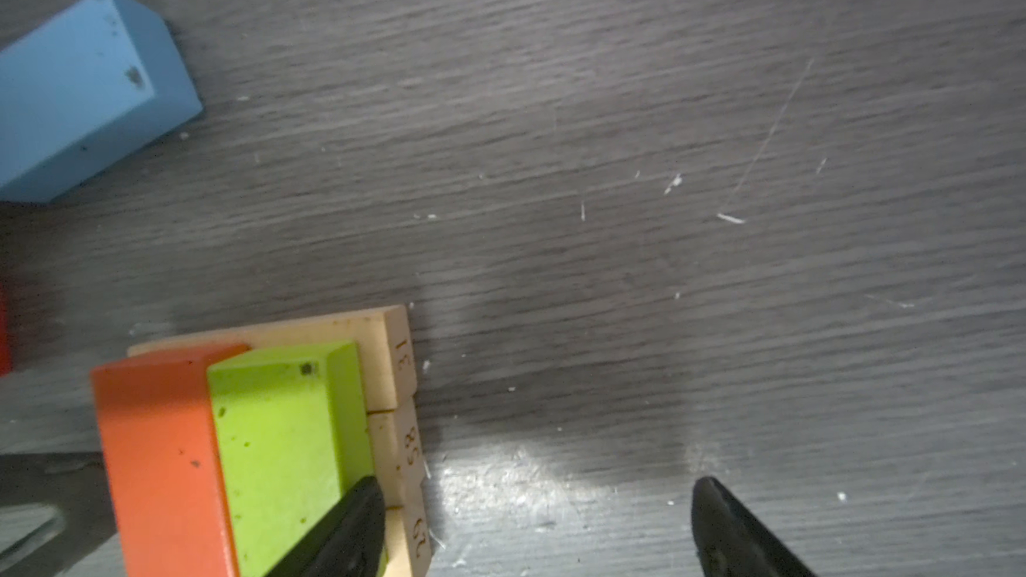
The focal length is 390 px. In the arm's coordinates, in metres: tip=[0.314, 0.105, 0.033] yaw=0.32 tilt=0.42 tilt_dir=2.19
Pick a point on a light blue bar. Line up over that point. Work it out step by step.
Light blue bar: pixel (85, 92)
Spot straight below the gripper: (549, 445)
Gap right in the image ≈ -0.120 m
Gap up in the image ≈ 0.093 m
Image right, in the arm's axes = (cos(yaw), sin(yaw)) = (cos(0.32), sin(0.32)) = (0.949, 0.315)
Image up, in the arm's axes = (-sin(yaw), cos(yaw)) = (-0.315, 0.949)
Move = gap right * image right + gap up * image up = -0.120 * (0.949, 0.315) + 0.093 * (-0.315, 0.949) = (-0.143, 0.050) m
New position = tip + move = (0.314, 0.105) + (-0.143, 0.050) = (0.171, 0.155) m
Distance to move = sqrt((-0.143)^2 + 0.050^2) = 0.151 m
Lined up to begin with (within 0.02 m)? 0.151 >= 0.02, so no
